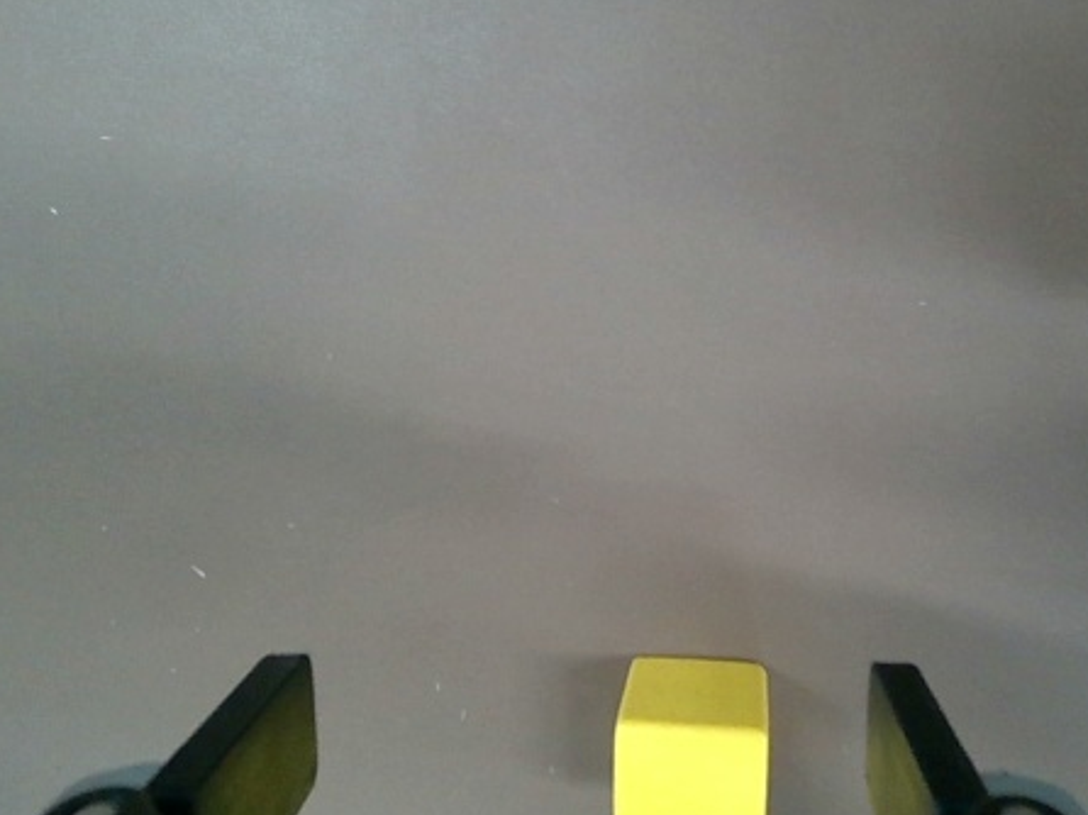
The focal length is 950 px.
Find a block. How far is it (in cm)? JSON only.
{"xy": [691, 738], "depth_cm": 30.3}
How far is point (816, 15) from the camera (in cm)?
31.4
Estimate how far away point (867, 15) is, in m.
0.313
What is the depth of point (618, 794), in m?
0.307
